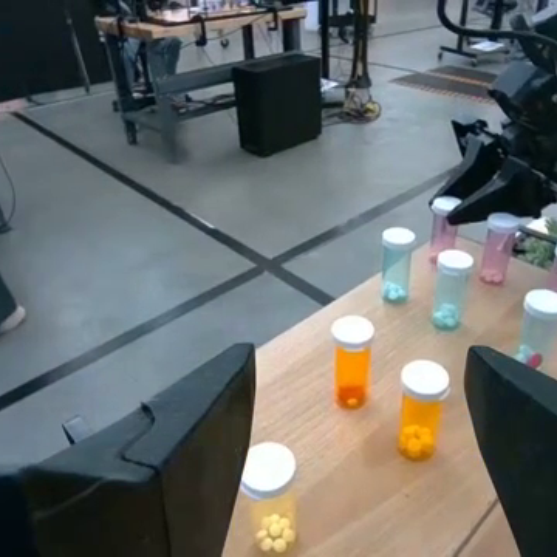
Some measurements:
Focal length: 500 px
Question: What's the vertical misalignment between the gripper heading and the yellow medicine bottle at x=423, y=373, seen in the wrist cam (inches)? No need to be exact. Number only. Positive means up.
Answer: -3

Question: Is the tool tip left of the white cap at x=271, y=464?
Answer: no

Question: How should I move, left or right, to get my gripper in line with the yellow medicine bottle at x=423, y=373?
Answer: right

Question: How much do I need to move up or down, in my own frame, to center the gripper on the white cap at x=271, y=464 (inches)? No need to be exact. Number only. Positive means up.
Answer: -4

Question: What forward advance puts the fingertips level with the yellow medicine bottle at x=423, y=373 (inches)? No need to be exact. Number only.
Answer: 6

Question: How much further along its pointing direction must the tool tip go to reach the level of the white cap at x=271, y=464 (inches)? No need to be exact. Number only.
Answer: 4

